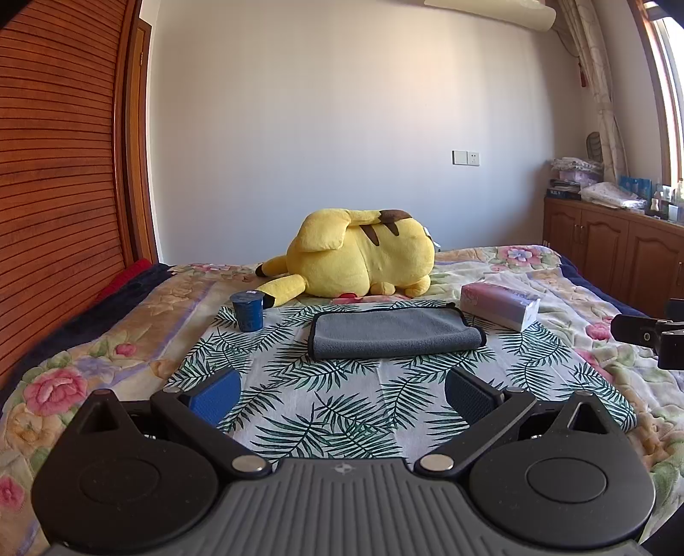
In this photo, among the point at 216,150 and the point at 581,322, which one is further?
the point at 216,150

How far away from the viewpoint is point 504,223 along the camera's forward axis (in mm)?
1794

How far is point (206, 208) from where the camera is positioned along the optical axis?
1.747 meters

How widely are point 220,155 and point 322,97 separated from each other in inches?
26.67

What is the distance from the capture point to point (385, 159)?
5.513ft

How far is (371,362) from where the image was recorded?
19.15 inches

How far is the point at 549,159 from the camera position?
1631 mm

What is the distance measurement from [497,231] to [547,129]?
0.818m

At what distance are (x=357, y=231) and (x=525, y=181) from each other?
5.019 feet

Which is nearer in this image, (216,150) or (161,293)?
(161,293)

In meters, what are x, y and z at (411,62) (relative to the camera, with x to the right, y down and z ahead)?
(0.385, -1.372, 1.465)

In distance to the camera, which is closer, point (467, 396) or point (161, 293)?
point (467, 396)

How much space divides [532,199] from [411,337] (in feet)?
5.806

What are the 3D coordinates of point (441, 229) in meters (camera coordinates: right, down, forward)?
(0.577, -0.404, 1.818)

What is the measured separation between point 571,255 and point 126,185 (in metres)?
2.146

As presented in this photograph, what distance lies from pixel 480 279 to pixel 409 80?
1344 mm

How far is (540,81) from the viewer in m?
1.449

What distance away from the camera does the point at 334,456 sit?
30.4 cm

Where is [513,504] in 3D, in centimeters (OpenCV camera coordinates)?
(3.1, 3.9, 4.4)

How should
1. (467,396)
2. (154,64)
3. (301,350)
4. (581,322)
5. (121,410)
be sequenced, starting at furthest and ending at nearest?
1. (154,64)
2. (581,322)
3. (301,350)
4. (467,396)
5. (121,410)

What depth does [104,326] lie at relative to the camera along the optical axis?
54.6 centimetres

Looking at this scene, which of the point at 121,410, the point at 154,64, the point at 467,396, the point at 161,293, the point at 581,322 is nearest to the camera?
the point at 121,410

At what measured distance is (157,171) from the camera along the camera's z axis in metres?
1.633
